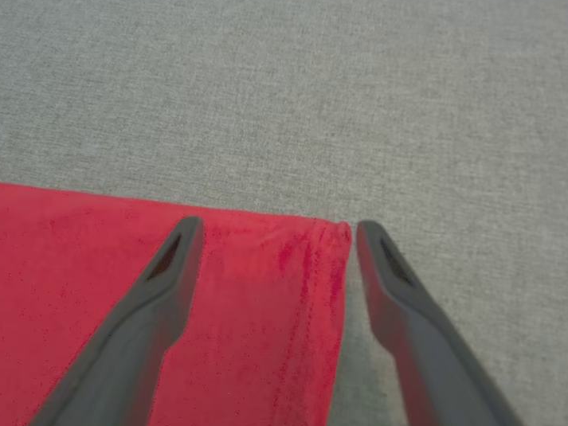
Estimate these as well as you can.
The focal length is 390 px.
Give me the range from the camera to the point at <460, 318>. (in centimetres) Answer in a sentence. By my estimate, the point at <460, 318> is 14.7 cm from the camera.
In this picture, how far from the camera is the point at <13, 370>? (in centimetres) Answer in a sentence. The camera sees the point at <13, 370> at a depth of 14.2 cm.
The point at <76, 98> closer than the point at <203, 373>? no
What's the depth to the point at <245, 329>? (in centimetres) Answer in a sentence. The distance between the lens and the point at <245, 329> is 14.8 cm.
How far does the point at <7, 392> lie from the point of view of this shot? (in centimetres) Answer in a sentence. In camera coordinates, the point at <7, 392> has a depth of 13.9 cm.
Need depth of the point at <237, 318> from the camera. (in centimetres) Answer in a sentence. The camera's distance to the point at <237, 318> comes out to 15.0 cm.
